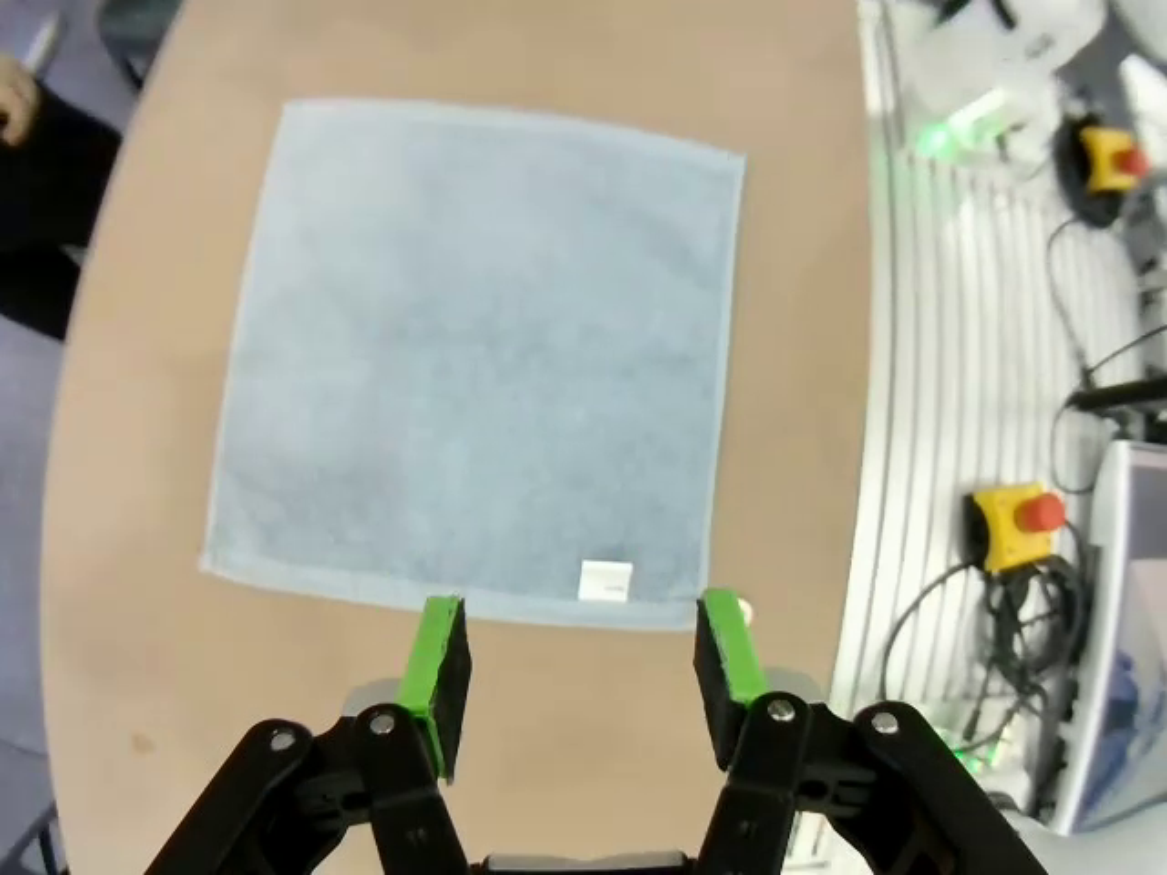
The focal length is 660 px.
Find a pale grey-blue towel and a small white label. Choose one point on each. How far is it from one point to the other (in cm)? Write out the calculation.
Pale grey-blue towel: at (476, 381), depth ≈ 41.7 cm
Small white label: at (606, 582), depth ≈ 42.1 cm
Difference in the image plane ≈ 15.3 cm
Depth difference = 42.1 - 41.7 = 0.4 cm
Straight-line distance = √(difference in the image plane² + depth difference²) = √(15.3² + 0.4²) = 15.3 cm
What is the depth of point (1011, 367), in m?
0.616
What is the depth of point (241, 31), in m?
0.416
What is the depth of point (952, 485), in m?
0.601
